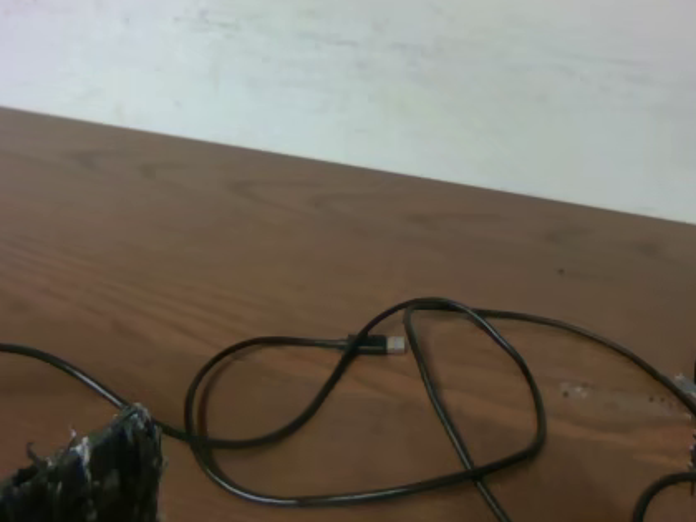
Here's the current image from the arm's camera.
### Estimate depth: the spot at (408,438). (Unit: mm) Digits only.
301

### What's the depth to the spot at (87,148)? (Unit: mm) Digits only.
668

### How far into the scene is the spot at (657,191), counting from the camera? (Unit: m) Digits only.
0.533

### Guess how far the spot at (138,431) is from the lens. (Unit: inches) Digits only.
3.7

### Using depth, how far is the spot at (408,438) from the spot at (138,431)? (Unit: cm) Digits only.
22.8

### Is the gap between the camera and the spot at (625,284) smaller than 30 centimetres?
nope

